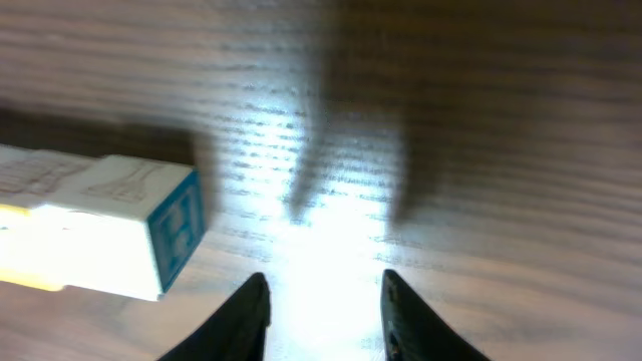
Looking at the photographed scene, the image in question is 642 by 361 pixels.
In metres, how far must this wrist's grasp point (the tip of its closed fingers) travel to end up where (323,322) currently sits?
0.049

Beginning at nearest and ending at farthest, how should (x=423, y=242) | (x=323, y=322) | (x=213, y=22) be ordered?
(x=213, y=22) → (x=423, y=242) → (x=323, y=322)

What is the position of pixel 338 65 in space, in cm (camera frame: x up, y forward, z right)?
(3.0, 8.7, 0.5)

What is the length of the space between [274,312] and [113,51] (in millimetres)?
111

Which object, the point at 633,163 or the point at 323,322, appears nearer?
the point at 633,163

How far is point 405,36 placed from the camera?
0.265 feet

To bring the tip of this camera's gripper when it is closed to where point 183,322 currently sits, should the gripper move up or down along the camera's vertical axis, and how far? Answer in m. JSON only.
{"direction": "down", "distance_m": 0.032}

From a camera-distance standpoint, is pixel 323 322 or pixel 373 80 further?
pixel 323 322

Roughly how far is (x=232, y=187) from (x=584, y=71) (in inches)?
4.07

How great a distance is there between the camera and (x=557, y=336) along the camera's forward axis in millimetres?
122

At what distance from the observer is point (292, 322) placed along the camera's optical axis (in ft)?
0.457

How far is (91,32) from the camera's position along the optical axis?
0.300ft

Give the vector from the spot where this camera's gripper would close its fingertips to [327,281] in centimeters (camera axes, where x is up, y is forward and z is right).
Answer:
(-0.4, 3.0, 0.4)

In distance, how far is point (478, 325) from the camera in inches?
4.91

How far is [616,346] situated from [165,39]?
7.30 inches

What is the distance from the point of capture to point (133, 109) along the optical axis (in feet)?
0.333

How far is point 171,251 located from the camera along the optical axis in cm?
9.7

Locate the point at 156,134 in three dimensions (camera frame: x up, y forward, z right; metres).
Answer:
(0.014, 0.104, -0.052)

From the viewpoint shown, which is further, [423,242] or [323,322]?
[323,322]

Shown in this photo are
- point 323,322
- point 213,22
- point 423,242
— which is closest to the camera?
point 213,22

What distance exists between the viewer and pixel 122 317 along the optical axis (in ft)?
0.510

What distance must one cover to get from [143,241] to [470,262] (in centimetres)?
10.3

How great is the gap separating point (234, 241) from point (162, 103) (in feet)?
0.177

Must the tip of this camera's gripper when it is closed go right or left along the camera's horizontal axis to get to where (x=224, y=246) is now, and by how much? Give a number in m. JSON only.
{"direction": "left", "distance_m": 0.035}

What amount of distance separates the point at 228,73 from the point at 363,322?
0.352 ft

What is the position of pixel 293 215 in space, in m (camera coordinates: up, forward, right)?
(-0.012, 0.112, -0.008)

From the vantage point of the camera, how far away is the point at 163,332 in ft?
0.514
